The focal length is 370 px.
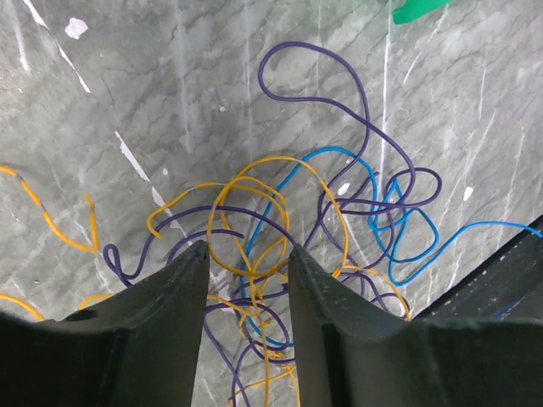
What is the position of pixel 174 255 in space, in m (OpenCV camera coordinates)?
(-0.046, 0.025, 0.171)

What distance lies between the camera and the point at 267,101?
0.544 ft

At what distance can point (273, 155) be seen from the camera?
17.6 cm

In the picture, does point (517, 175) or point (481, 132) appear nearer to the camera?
point (481, 132)

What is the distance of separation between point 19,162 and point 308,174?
0.125m

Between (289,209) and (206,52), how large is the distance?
8.5cm

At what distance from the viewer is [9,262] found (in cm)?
14.1

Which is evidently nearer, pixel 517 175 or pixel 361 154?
pixel 361 154

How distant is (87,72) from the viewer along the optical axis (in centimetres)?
13.1

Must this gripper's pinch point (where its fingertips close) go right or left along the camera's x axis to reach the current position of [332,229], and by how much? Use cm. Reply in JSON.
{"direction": "right", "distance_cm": 4.4}

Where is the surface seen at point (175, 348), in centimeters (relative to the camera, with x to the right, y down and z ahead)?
(-2.4, 3.6, 8.9)

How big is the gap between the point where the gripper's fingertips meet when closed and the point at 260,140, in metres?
0.053

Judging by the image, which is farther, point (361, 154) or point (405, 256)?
point (405, 256)

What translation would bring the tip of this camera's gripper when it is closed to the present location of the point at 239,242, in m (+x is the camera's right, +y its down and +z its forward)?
(-0.007, 0.001, 0.035)

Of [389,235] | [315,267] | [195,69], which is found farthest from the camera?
[389,235]

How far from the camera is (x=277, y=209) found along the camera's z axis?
0.187 metres

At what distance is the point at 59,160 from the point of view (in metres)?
0.137

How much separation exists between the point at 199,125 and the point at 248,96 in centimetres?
2.5

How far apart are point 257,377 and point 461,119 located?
0.202m

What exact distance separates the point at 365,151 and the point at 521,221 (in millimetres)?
181

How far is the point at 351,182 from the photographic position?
20.3 centimetres

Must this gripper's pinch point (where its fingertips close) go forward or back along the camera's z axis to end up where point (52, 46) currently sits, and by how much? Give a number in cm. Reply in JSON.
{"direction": "back", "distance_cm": 2.5}

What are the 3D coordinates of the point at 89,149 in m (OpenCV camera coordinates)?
(-0.071, -0.021, 0.140)

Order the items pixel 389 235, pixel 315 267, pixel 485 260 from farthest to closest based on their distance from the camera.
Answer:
1. pixel 485 260
2. pixel 389 235
3. pixel 315 267

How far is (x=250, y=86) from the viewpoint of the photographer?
0.160 metres

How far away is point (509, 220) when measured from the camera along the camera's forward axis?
0.938 feet

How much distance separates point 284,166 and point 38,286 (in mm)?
120
